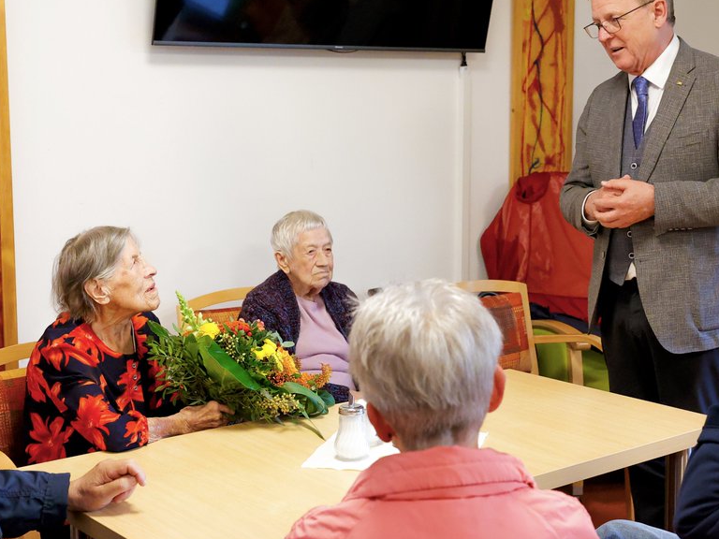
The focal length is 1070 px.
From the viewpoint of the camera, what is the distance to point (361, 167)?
4.28 metres

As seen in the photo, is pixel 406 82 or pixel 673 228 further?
pixel 406 82

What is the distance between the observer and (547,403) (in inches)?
105

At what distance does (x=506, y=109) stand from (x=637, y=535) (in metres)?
3.02

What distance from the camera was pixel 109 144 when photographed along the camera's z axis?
141 inches

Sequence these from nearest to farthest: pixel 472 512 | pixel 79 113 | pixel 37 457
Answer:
1. pixel 472 512
2. pixel 37 457
3. pixel 79 113

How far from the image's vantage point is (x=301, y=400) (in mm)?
2522

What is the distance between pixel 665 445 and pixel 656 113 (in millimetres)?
968

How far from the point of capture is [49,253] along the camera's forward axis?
3505 millimetres

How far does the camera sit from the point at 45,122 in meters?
3.44

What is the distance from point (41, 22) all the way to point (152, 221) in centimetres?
75

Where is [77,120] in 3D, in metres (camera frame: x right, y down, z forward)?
(-0.92, -0.49, 3.51)

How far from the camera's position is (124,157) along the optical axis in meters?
3.64

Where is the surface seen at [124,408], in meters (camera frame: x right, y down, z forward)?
(-0.55, 0.33, 2.52)

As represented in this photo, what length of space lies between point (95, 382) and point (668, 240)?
5.01 feet

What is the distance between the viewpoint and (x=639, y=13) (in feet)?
9.47

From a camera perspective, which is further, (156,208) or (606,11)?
(156,208)

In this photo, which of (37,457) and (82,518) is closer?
(82,518)

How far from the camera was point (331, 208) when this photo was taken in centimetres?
420

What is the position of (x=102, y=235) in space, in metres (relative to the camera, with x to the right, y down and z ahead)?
(-0.64, -0.08, 2.65)

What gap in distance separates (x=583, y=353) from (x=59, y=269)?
2375mm

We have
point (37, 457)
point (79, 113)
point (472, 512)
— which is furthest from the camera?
point (79, 113)

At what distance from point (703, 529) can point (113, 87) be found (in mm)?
2653
